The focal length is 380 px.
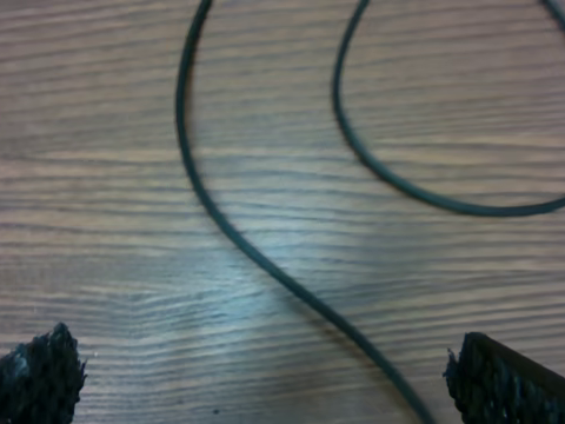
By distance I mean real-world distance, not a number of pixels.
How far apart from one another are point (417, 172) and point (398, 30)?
0.088 meters

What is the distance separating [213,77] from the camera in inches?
8.15

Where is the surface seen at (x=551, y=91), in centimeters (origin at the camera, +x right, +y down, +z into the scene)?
(15.0, -6.8, 21.4)

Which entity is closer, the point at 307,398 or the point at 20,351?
the point at 20,351

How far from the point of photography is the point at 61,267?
17.7 cm

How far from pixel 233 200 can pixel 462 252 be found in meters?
0.115

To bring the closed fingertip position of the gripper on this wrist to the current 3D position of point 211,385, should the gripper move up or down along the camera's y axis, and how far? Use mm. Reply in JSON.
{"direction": "down", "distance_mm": 42}

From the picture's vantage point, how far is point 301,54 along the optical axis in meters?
0.213

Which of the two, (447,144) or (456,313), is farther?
(447,144)

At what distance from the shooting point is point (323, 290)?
0.180 m

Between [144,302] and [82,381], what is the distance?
3.19 inches

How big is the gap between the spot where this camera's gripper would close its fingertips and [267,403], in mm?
86

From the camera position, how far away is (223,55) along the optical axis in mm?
211

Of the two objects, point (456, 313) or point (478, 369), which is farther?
point (456, 313)

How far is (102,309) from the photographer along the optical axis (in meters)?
0.173

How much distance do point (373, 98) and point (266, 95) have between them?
0.058 meters

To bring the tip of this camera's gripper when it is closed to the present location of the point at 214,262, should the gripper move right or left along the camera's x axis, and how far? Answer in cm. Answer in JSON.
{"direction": "left", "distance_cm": 3.0}

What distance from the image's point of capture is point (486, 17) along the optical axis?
0.741 feet

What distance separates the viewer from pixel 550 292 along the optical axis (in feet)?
0.605

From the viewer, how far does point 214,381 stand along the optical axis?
6.58 inches

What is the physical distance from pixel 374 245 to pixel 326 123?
6.9cm

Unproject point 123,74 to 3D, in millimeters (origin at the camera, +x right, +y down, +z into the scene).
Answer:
(-87, -75, 205)

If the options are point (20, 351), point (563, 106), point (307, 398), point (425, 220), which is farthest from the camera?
point (563, 106)

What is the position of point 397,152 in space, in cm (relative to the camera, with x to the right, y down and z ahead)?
(6.0, -3.1, 20.0)

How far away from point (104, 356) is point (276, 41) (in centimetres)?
18.4

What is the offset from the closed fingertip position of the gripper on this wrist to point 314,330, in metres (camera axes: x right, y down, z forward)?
(0.017, 0.020, 0.080)

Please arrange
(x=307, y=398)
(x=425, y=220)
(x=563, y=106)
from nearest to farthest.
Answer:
(x=307, y=398) < (x=425, y=220) < (x=563, y=106)
